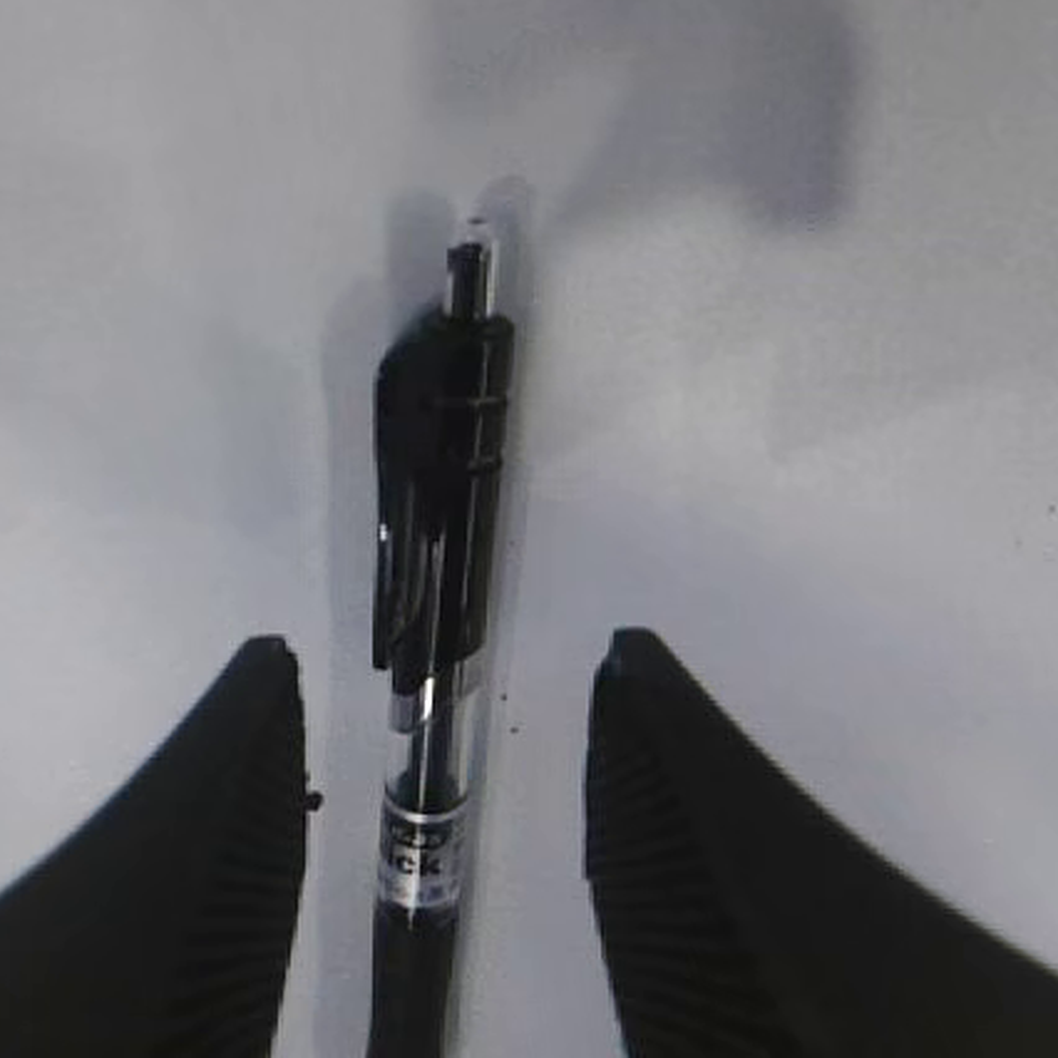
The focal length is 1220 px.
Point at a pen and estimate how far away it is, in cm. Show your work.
Location: (443, 373)
Opposite edges: (376, 635), (482, 644)
Apparent size = sqrt((482 - 376)^2 + (644 - 635)^2) = 106 px
Physical size ≈ 1.3 cm
Distance = focal length * physical size / apparent size = 1220 * 1.3 / 106 = 15.0 cm
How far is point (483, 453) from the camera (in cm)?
14.3
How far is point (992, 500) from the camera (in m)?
0.154
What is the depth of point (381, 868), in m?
0.167
